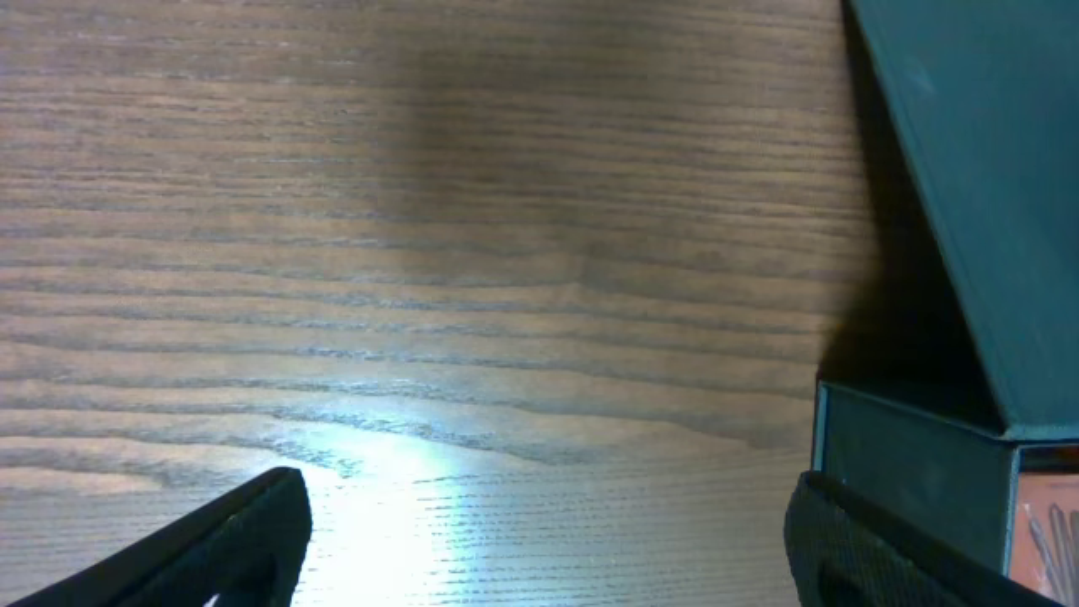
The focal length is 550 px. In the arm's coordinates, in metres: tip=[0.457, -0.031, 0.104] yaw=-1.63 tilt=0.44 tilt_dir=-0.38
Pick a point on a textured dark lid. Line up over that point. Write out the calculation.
Textured dark lid: at (975, 58)
Going straight down, the gripper lands at: (496, 380)
Offset right in the picture ≈ 0.174 m
Offset up in the picture ≈ 0.123 m
Picture right, in the arm's axes = (cos(yaw), sin(yaw)) = (cos(-1.63), sin(-1.63)) = (-0.059, -0.998)
Picture up, in the arm's axes = (-sin(yaw), cos(yaw)) = (0.998, -0.059)
Move = offset right · picture right + offset up · picture up = 0.174 · (-0.059, -0.998) + 0.123 · (0.998, -0.059) = (0.112, -0.181) m
Goal = tip + move = (0.457, -0.031) + (0.112, -0.181) = (0.569, -0.212) m
Length of the move = √(0.112² + (-0.181)²) = 0.213 m
Lined up to begin with (within 0.02 m)? 0.213 ≥ 0.02, so no
